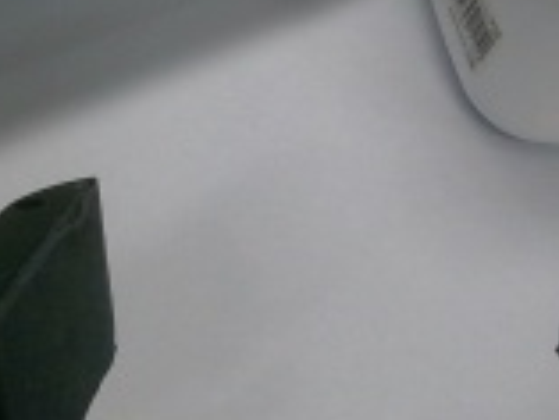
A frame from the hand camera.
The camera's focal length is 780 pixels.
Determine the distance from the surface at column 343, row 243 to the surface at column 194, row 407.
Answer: 6 cm.
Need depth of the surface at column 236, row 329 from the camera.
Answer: 19 cm.
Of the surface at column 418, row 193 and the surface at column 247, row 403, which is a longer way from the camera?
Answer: The surface at column 418, row 193.
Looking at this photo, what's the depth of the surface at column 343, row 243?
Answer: 21 cm.
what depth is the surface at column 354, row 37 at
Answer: 26 cm.
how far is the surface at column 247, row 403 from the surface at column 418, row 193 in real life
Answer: 9 cm.
